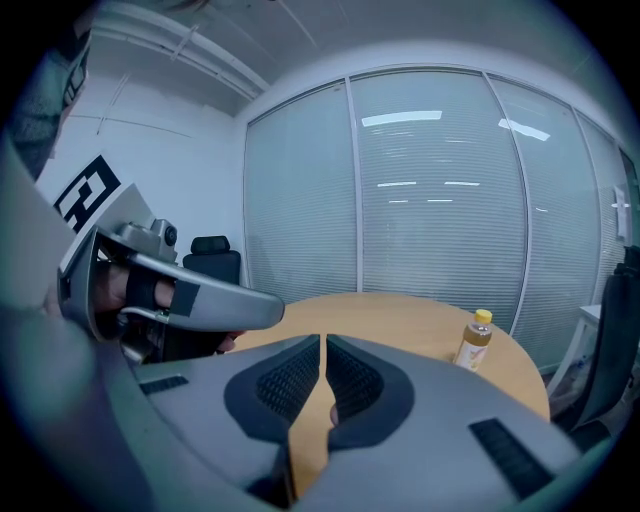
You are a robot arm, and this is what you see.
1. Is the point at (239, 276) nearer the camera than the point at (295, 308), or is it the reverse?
point at (295, 308)
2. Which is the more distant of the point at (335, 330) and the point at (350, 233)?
point at (350, 233)
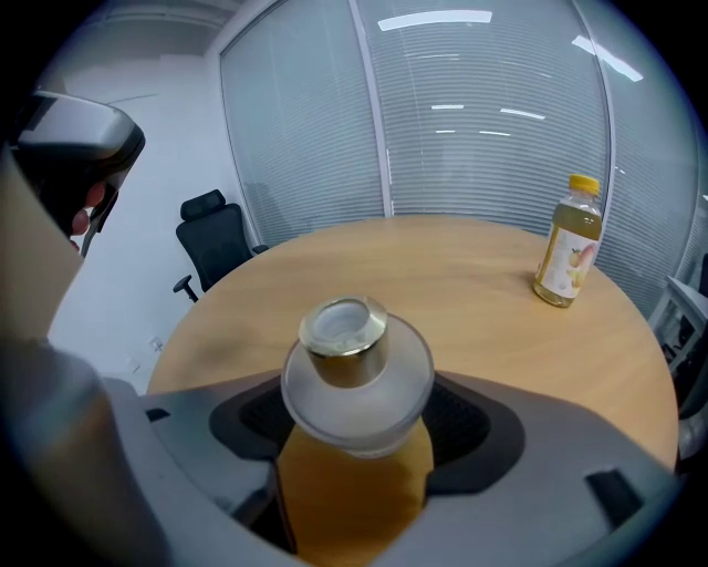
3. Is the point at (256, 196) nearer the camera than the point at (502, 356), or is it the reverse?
point at (502, 356)
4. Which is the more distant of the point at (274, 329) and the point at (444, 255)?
point at (444, 255)
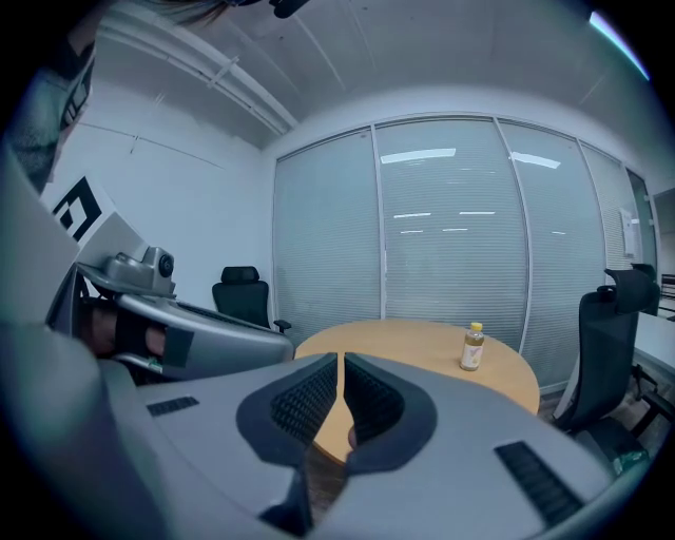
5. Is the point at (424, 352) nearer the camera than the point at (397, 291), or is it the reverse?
point at (424, 352)
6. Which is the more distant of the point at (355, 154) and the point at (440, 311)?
point at (355, 154)
